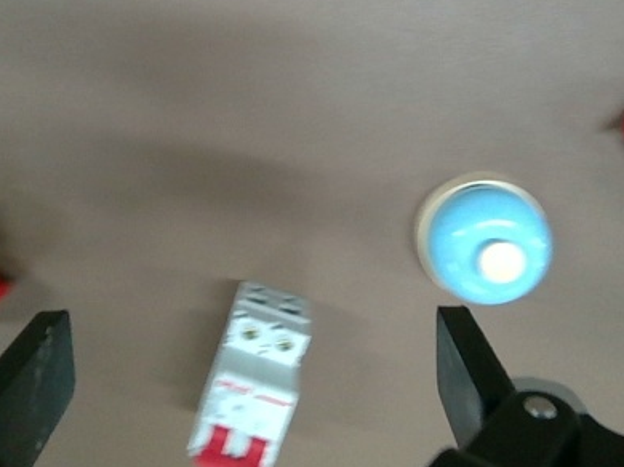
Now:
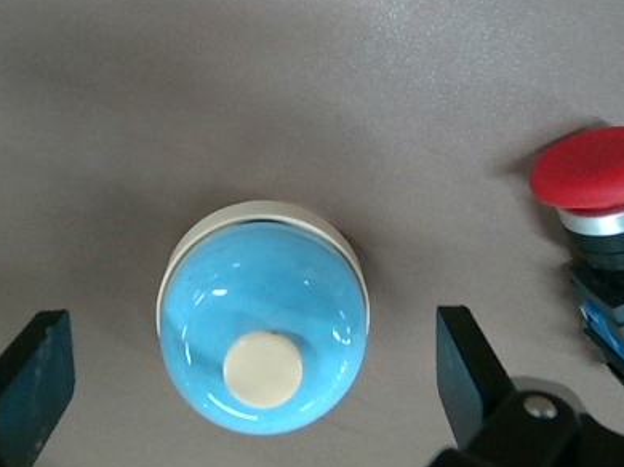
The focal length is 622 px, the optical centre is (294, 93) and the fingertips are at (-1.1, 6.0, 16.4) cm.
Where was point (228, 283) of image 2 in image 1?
[463, 224]
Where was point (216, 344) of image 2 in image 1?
[468, 256]
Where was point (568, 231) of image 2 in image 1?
out of view
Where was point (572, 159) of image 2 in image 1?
out of view
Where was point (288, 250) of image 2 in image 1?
[492, 198]
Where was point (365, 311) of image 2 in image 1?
[545, 220]
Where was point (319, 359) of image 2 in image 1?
[529, 250]
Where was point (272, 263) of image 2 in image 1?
[486, 207]
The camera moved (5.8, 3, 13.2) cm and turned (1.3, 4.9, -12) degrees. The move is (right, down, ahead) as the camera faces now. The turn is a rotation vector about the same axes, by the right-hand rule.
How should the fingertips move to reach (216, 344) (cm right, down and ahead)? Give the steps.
Same point in image 1: (468, 256)
Lens distortion: small
With the camera's turn undone = (468, 256) rotated by (-1.3, -4.9, 12) degrees = (375, 295)
Shift in x = 375 − 216 = 159 px
Pixels from centre = 375 − 294 = 81 px
Depth = (focal length × move right − pixels from centre × move ahead) ÷ shift = (622 × 5.8 − 81 × 13.2) ÷ 159 = (3607.6 − 1069.2) ÷ 159 = 2538.4 ÷ 159 = 16.0 cm
Right of the camera = (x − centre x) × depth ÷ focal length = (216 − 294) × 16.0 ÷ 622 = -2.0 cm
Down from the camera = (y − centre y) × depth ÷ focal length = (344 − 93) × 16.0 ÷ 622 = 6.5 cm
From the fingertips = (right, down, depth) − fingertips = (-2.0, 6.5, 16.0) − (-1.1, 6.0, 16.4) = (-0.9, 0.5, -0.4) cm
Between the fingers? yes
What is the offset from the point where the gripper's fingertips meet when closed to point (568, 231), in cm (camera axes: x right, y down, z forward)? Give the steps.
Same point in image 1: out of view, so can't triangulate
Depth by eye ≈ 17.5 cm
Right of the camera = (x − centre x) × depth ÷ focal length = (568 − 294) × 17.5 ÷ 622 = 7.7 cm
Down from the camera = (y − centre y) × depth ÷ focal length = (231 − 93) × 17.5 ÷ 622 = 3.9 cm
From the fingertips = (right, down, depth) − fingertips = (7.7, 3.9, 17.5) − (-1.1, 6.0, 16.4) = (8.8, -2.1, 1.1) cm
Between the fingers? no
